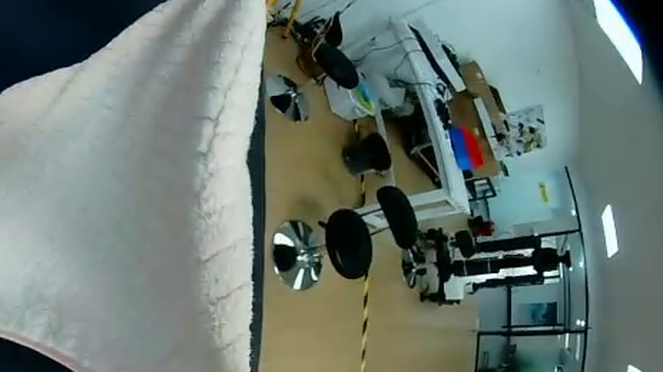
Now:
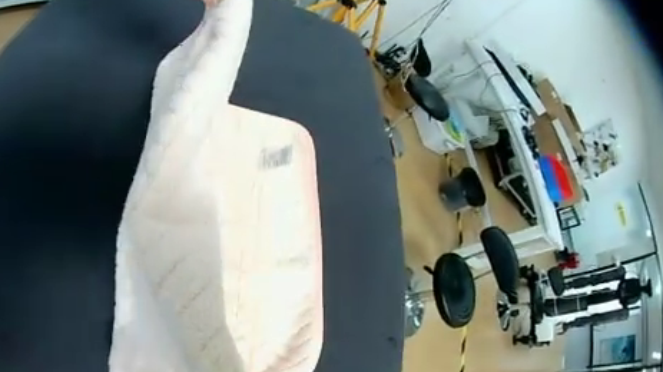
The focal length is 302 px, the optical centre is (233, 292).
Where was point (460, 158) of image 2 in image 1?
[369, 124]
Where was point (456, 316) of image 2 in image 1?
[351, 269]
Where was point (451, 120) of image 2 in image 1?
[361, 89]
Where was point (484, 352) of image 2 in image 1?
[389, 307]
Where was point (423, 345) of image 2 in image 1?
[322, 297]
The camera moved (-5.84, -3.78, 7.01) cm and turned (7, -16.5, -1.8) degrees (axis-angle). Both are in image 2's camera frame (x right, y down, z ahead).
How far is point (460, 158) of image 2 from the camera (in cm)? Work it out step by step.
Match in image 1: (369, 124)
Lens distortion: too large to triangulate
Depth by eye: about 163.2 cm
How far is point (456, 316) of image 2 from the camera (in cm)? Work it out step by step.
Match in image 1: (351, 269)
Lens distortion: too large to triangulate
Depth by eye: about 92.4 cm
